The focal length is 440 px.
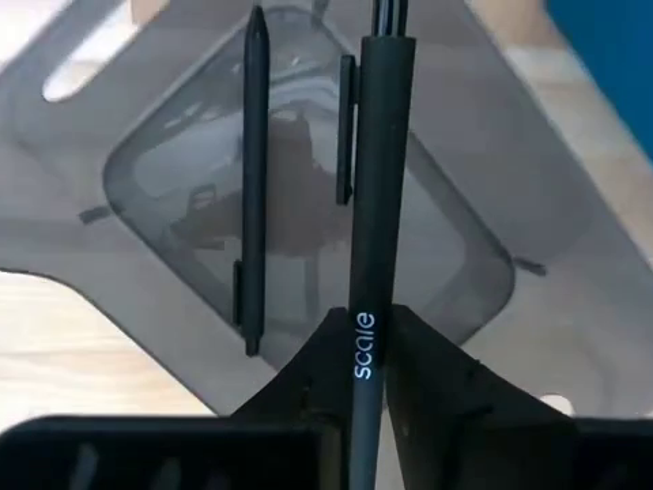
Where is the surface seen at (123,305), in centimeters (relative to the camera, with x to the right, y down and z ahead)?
(-9.3, 2.8, 19.7)

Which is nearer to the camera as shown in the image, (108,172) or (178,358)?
(108,172)

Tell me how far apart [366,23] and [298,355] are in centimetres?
15.5

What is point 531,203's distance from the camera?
210mm

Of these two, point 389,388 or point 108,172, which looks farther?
point 108,172

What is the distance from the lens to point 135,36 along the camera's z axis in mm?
175

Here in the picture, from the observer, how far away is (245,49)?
178 mm

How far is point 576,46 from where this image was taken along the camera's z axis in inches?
7.67

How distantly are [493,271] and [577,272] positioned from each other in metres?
0.045

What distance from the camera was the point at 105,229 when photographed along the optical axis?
0.619 ft

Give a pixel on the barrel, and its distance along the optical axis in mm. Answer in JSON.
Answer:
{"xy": [365, 346], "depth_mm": 97}

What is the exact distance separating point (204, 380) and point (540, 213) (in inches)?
7.07

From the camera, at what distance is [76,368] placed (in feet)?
0.659

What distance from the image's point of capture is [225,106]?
0.184 meters

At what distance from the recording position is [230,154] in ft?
0.619

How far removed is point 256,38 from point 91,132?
78 millimetres

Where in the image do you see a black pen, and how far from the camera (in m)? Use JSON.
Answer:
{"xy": [378, 164], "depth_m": 0.087}

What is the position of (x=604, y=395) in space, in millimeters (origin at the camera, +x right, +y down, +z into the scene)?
(98, 53, 156)
